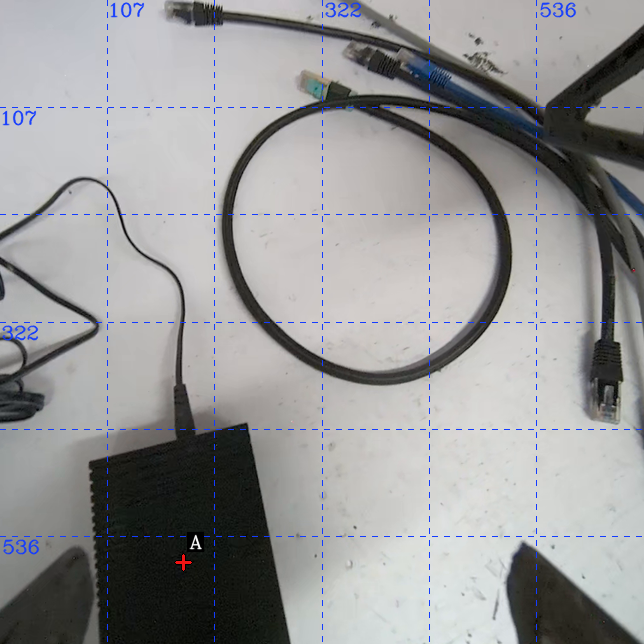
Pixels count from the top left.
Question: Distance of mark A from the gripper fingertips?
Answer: 8.7 centimeters.

